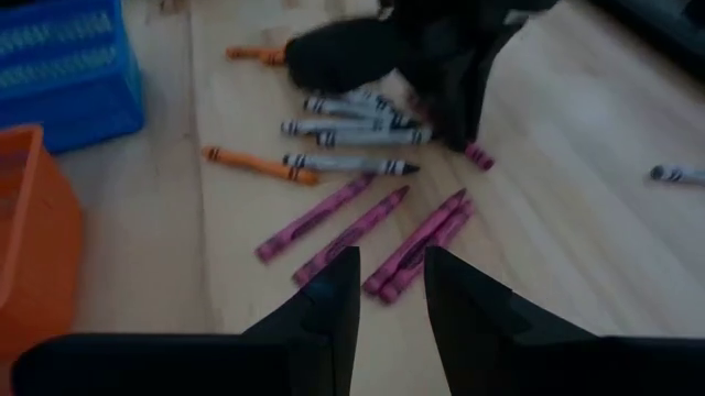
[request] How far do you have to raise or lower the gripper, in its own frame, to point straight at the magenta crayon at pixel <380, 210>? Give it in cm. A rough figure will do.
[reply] Move 3 cm down.
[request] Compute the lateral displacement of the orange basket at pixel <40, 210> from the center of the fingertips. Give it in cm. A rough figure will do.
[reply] 17 cm to the left, roughly.
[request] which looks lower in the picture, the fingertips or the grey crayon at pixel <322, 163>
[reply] In the picture, the fingertips appear lower than the grey crayon at pixel <322, 163>.
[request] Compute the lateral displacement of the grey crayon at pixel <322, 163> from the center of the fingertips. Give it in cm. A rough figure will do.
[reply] 3 cm to the left, roughly.
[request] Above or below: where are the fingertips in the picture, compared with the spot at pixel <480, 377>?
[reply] In the picture, the fingertips are above the spot at pixel <480, 377>.
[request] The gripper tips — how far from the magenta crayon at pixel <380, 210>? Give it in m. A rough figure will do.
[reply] 0.11 m from the fingertips.
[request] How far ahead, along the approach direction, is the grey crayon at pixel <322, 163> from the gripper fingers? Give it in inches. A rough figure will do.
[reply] Approximately 5 in.
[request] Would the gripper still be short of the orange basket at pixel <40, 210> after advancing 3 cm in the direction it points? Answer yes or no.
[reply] Yes
